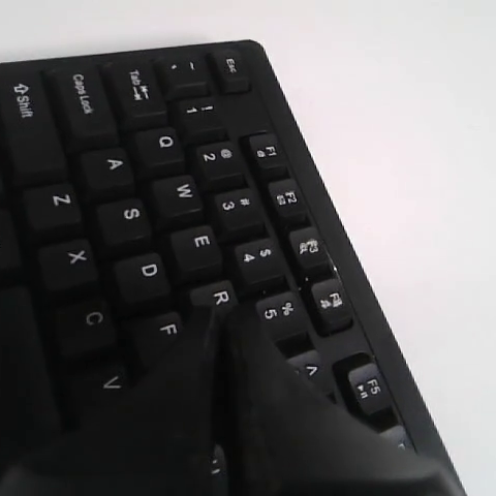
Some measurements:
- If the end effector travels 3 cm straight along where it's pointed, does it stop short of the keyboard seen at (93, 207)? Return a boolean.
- true
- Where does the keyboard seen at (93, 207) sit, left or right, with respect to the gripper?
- From what I can see, left.
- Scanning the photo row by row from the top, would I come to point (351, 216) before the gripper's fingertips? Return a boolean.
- True.
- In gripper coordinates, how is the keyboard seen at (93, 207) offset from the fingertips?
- It's 3.9 cm left, 2.4 cm up and 5.0 cm forward.
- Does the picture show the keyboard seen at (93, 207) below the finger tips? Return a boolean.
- False.
